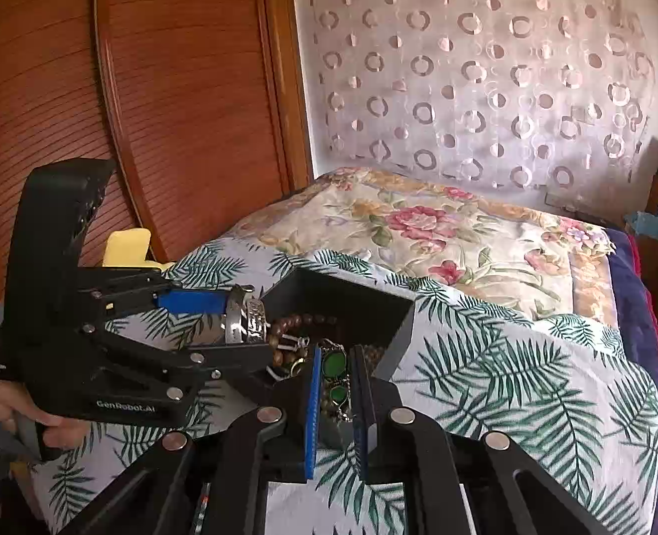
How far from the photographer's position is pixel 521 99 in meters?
1.334

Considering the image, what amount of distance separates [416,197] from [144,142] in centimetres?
105.3

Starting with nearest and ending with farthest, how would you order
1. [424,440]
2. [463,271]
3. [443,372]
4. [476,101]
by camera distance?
[424,440] < [443,372] < [463,271] < [476,101]

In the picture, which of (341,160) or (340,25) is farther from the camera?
(341,160)

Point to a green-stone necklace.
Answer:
[334,364]

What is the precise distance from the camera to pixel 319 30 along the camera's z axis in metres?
1.709

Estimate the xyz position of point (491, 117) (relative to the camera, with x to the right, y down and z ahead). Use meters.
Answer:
(0.972, -0.916, 1.503)

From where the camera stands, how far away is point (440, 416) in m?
0.215

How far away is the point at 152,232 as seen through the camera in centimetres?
88.2

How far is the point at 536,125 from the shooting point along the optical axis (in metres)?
1.362

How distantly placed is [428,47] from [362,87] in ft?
1.795

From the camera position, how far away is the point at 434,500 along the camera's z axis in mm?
45

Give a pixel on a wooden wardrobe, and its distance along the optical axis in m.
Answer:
(113, 92), 0.607 m

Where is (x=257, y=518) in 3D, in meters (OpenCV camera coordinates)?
(-0.015, 0.050, 0.045)

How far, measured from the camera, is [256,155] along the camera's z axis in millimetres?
1211

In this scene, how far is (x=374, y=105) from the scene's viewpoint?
1.873 metres

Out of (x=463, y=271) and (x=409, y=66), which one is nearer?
(x=463, y=271)

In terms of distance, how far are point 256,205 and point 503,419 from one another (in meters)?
1.246

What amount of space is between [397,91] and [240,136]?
1187 mm
